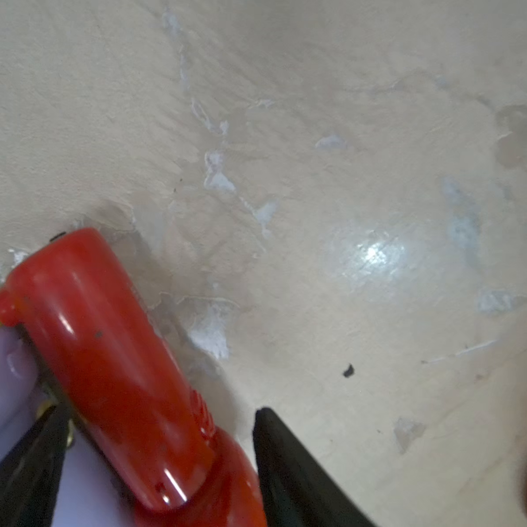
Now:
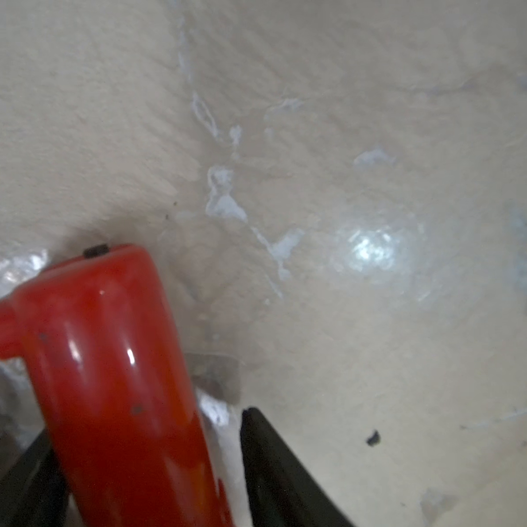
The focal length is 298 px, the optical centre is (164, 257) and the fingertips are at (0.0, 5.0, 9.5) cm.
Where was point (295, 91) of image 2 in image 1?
[267, 94]
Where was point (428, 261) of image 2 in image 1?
[381, 222]
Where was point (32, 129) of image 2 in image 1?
[76, 127]
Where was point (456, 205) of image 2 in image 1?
[399, 177]
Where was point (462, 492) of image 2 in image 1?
[428, 420]
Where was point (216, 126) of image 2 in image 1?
[210, 121]
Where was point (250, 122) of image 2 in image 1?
[235, 118]
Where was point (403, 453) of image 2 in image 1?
[375, 385]
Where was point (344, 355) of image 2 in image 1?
[319, 299]
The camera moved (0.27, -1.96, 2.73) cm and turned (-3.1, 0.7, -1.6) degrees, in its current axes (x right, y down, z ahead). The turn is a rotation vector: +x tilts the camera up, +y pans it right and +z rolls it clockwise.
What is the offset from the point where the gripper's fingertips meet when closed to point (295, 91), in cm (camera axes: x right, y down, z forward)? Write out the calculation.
Same point in image 1: (267, 94)
Lens distortion: small
With the camera's turn undone = (267, 94) rotated by (3.1, -0.7, 1.6) degrees = (271, 76)
Parallax in x = 271 - 295 = -24 px
Pixels from centre = 271 - 164 = 107 px
Depth = (focal length * move right - pixels from centre * move ahead) / parallax = (298 * 0.27 - 107 * 2.73) / (-24) = (80.46 - 292.11) / (-24) = -211.65 / (-24) = 8.8 cm
Right of the camera ~ 3.9 cm
Down from the camera ~ -4.6 cm
From the fingertips = (right, down, depth) - fingertips = (3.9, -4.6, 8.8) - (0.0, 5.0, 9.5) = (3.9, -9.6, -0.7) cm
Between the fingers? no
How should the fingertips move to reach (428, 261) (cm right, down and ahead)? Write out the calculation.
Same point in image 1: (381, 222)
Lens distortion: small
With the camera's turn undone = (381, 222) rotated by (3.1, -0.7, 1.6) degrees = (378, 212)
Parallax in x = 378 - 428 = -50 px
Pixels from centre = 378 - 164 = 214 px
Depth = (focal length * move right - pixels from centre * move ahead) / parallax = (298 * 0.27 - 214 * 2.73) / (-50) = (80.46 - 584.22) / (-50) = -503.76 / (-50) = 10.1 cm
Right of the camera = (x - centre x) * depth / focal length = (428 - 164) * 10.1 / 298 = 8.9 cm
Down from the camera = (y - centre y) * depth / focal length = (261 - 257) * 10.1 / 298 = 0.1 cm
From the fingertips = (right, down, depth) - fingertips = (8.9, 0.1, 10.1) - (0.0, 5.0, 9.5) = (8.9, -4.9, 0.6) cm
Between the fingers? no
